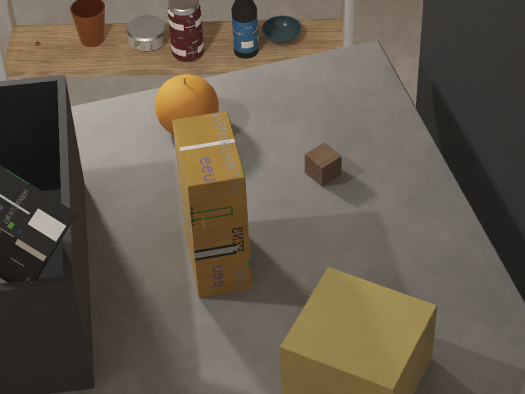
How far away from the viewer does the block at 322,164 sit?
156 centimetres
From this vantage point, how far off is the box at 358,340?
131 centimetres
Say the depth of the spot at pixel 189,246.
149 centimetres
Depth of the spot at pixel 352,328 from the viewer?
132 centimetres
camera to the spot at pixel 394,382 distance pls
127 centimetres
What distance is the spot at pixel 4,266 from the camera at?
126 centimetres
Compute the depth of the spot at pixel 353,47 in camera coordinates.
175 centimetres
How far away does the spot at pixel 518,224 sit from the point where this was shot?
160 centimetres
